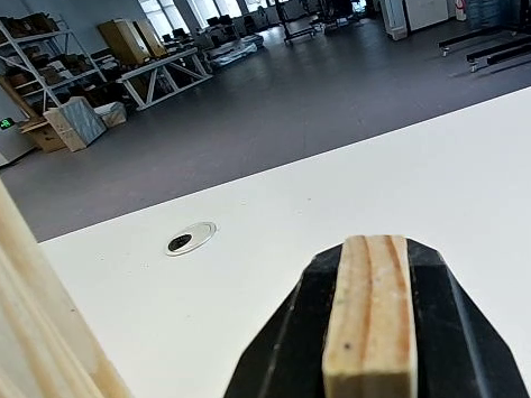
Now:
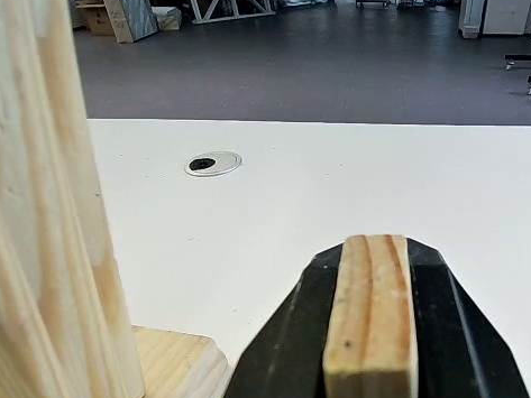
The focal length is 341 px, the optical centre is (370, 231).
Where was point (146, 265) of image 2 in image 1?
[152, 358]
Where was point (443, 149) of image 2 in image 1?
[402, 153]
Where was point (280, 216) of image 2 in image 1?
[267, 268]
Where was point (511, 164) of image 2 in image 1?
[468, 146]
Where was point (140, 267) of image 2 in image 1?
[148, 362]
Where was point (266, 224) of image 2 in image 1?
[256, 280]
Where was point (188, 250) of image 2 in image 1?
[188, 330]
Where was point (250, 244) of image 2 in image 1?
[247, 304]
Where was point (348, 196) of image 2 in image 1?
[326, 227]
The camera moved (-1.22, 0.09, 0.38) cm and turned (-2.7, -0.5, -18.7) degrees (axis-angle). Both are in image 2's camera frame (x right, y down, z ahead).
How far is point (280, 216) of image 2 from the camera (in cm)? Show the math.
In image 1: (267, 268)
Lens distortion: small
Corrected for the turn = (267, 268) rotated by (2.7, 0.5, 18.7) degrees = (267, 218)
Shift in x = 267 - 280 = -13 px
Pixels from centre = 267 - 370 = -103 px
Depth = (focal length · move right - pixels from centre · move ahead) / shift = (341 · (-1.22) - (-103) · 0.38) / (-13) = (-416.02 - (-39.14)) / (-13) = -376.88 / (-13) = 29.0 cm
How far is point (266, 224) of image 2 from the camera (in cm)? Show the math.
In image 1: (256, 280)
Lens distortion: small
Corrected for the turn = (256, 280) rotated by (2.7, 0.5, 18.7) degrees = (253, 226)
Shift in x = 253 - 266 = -13 px
Pixels from centre = 253 - 370 = -117 px
Depth = (focal length · move right - pixels from centre · move ahead) / shift = (341 · (-1.22) - (-117) · 0.38) / (-13) = (-416.02 - (-44.46)) / (-13) = -371.56 / (-13) = 28.6 cm
